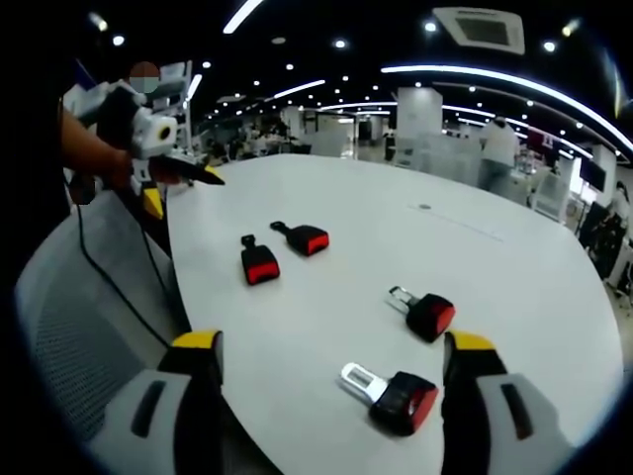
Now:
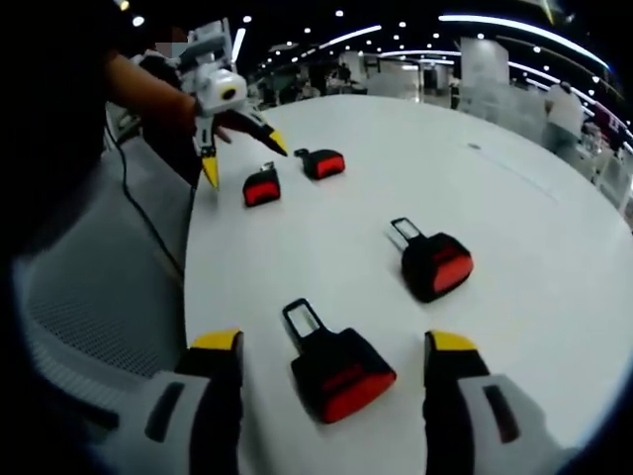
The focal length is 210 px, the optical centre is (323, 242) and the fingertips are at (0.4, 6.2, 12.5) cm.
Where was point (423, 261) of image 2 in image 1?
[425, 315]
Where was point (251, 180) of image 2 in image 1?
[248, 259]
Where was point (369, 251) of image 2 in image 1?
[378, 316]
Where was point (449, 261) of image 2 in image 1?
[443, 312]
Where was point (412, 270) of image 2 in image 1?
[417, 323]
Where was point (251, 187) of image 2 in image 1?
[252, 267]
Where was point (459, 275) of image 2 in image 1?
[448, 320]
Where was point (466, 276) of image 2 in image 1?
[452, 319]
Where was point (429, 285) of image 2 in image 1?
[434, 330]
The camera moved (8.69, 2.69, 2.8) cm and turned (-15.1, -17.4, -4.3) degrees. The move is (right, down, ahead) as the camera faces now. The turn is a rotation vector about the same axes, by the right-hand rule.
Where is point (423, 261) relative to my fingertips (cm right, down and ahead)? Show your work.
Match in image 1: (425, 315)
Lens distortion: too large to triangulate
Depth by eye ~ 13.9 cm
Right of the camera ~ 7.3 cm
Down from the camera ~ 1.4 cm
From the fingertips = (right, down, depth) - fingertips = (7.3, 1.4, 13.9) - (0.4, 6.2, 12.5) = (6.9, -4.8, 1.4) cm
Would the fingertips close on that exact spot? no
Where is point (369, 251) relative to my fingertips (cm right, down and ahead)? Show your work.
Match in image 1: (378, 316)
Lens distortion: small
Corrected for the turn = (378, 316) rotated by (15.1, 17.4, 4.3) degrees = (444, 270)
Disparity in x = 444 - 369 = 75 px
Pixels from centre = 444 - 323 = 121 px
Depth = (focal length * move right - pixels from centre * move ahead) / disparity = (210 * 8.69 - 121 * 2.8) / 75 = (1824.9 - 338.8) / 75 = 1486.1 / 75 = 19.8 cm
Right of the camera = (x - centre x) * depth / focal length = (369 - 323) * 19.8 / 210 = 4.3 cm
Down from the camera = (y - centre y) * depth / focal length = (251 - 242) * 19.8 / 210 = 0.8 cm
From the fingertips = (right, down, depth) - fingertips = (4.3, 0.8, 19.8) - (0.4, 6.2, 12.5) = (3.9, -5.4, 7.3) cm
Would the fingertips close on that exact spot? no
